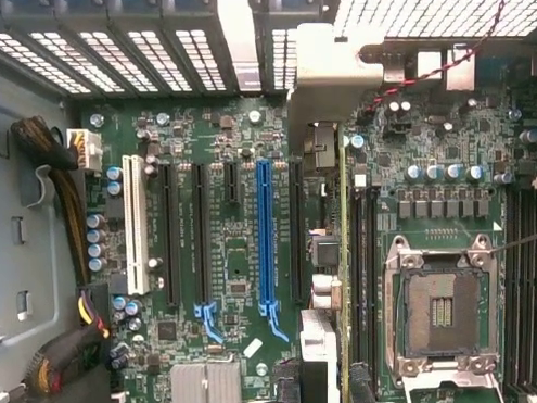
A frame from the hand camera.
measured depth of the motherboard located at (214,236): 27.8cm.
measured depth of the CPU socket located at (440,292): 28.4cm.
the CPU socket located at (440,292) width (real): 7.8cm.
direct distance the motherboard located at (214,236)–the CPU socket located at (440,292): 15.4cm.
